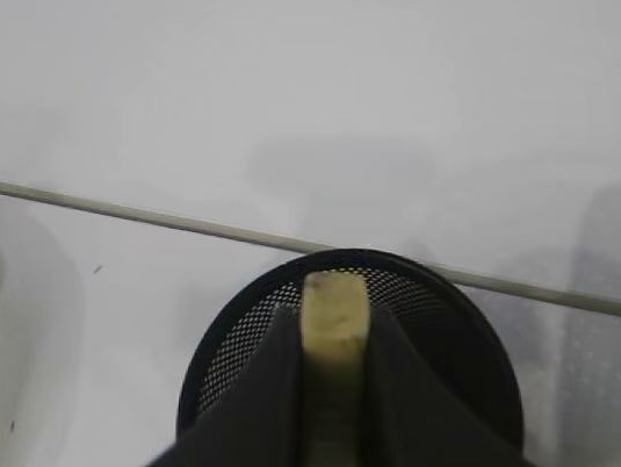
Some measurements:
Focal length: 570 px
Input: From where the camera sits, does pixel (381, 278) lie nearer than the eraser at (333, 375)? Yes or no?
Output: No.
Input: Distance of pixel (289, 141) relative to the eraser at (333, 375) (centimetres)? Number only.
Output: 22
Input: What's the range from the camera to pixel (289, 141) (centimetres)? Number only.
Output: 31
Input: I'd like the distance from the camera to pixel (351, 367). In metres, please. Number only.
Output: 0.10
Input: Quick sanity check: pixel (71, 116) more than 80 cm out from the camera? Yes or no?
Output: No.
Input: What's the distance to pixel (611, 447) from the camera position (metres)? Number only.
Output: 0.21
